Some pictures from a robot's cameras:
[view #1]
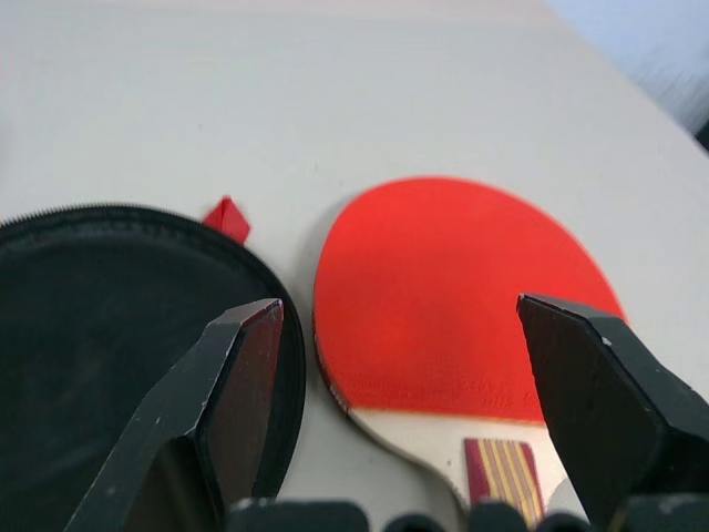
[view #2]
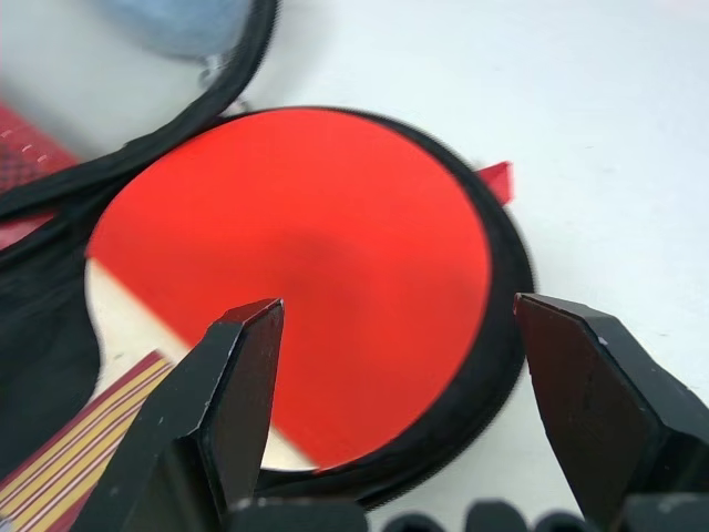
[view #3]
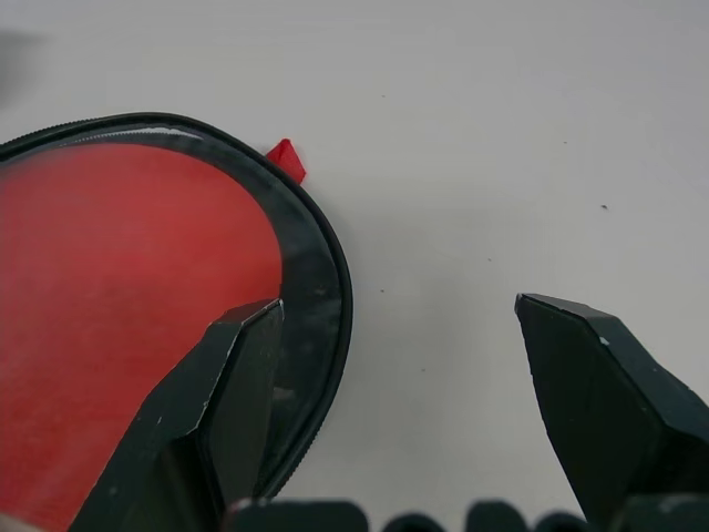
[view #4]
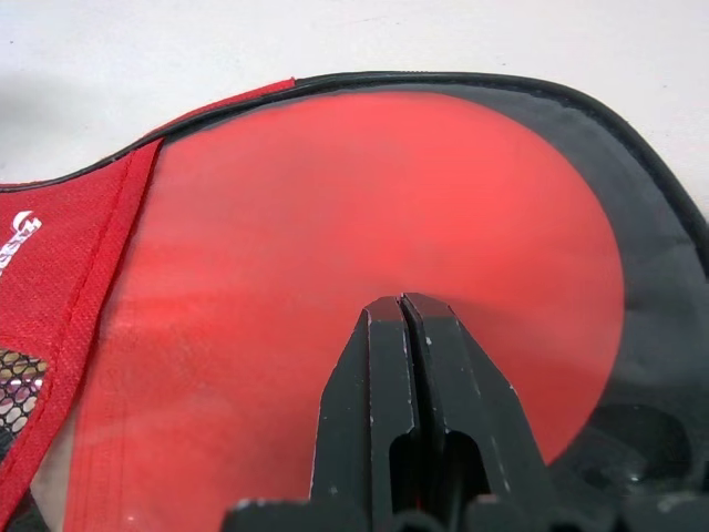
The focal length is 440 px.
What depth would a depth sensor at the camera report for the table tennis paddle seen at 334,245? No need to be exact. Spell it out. five inches
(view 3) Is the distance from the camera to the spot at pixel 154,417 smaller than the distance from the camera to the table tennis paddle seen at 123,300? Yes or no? yes
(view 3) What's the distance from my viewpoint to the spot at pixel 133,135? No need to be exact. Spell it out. eight inches
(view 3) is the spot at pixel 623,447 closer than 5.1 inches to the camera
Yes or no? yes
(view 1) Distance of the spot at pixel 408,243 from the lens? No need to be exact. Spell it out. ten inches
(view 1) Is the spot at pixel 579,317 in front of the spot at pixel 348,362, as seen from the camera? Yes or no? yes
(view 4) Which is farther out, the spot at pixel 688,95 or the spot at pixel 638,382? the spot at pixel 688,95
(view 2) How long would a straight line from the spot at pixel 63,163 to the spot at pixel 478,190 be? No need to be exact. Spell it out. eight inches
